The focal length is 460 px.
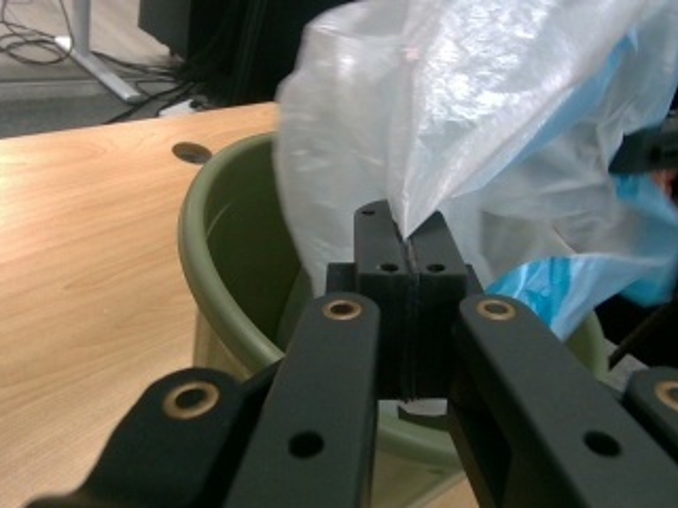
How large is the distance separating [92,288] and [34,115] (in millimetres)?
1497

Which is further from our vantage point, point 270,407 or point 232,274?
point 232,274

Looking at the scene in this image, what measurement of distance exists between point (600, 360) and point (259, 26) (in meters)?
1.622

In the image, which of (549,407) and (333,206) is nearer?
(549,407)

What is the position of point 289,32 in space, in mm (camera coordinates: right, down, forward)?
(-168, -759, 1583)

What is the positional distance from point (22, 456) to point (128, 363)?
0.083 meters

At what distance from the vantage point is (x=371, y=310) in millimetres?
77

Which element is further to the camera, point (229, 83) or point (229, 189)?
point (229, 83)

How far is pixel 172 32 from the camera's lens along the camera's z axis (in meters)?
1.879

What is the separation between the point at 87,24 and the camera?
183.4 centimetres

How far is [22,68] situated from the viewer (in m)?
1.728

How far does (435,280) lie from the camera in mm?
85

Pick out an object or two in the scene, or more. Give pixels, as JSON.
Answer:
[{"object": "film", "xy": [407, 229]}]

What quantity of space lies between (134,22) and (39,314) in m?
2.533

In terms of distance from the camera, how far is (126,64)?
6.629ft

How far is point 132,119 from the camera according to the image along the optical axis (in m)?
1.734

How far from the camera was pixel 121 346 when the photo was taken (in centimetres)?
35.6

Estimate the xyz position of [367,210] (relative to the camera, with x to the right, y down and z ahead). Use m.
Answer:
(0.008, -0.011, 0.118)
